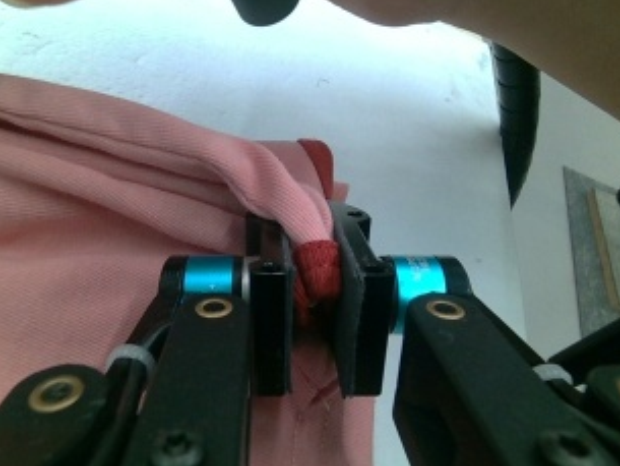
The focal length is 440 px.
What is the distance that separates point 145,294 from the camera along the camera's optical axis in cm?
12.1

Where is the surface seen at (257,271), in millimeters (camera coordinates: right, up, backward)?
(-10, -7, -83)

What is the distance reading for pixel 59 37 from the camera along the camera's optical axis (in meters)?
0.18

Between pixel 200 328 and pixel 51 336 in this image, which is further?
pixel 51 336

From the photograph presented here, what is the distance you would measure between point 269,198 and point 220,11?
0.518 ft

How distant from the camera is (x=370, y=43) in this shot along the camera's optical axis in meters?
0.24

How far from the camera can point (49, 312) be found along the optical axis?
107 mm

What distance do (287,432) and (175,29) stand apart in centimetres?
17.7

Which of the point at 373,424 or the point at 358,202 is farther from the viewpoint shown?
the point at 358,202

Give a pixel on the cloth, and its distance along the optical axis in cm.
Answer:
[37,245], 11.8 cm

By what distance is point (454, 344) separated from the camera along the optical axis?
0.217 ft

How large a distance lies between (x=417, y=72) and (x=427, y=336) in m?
0.21

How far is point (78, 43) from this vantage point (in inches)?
7.17

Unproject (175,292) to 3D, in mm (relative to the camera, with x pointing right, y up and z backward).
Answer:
(-26, -11, -83)

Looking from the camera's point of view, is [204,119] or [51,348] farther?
[204,119]

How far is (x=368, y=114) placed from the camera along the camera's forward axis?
210 mm

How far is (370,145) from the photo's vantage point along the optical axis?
19.9 cm

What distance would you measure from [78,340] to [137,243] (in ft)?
0.11
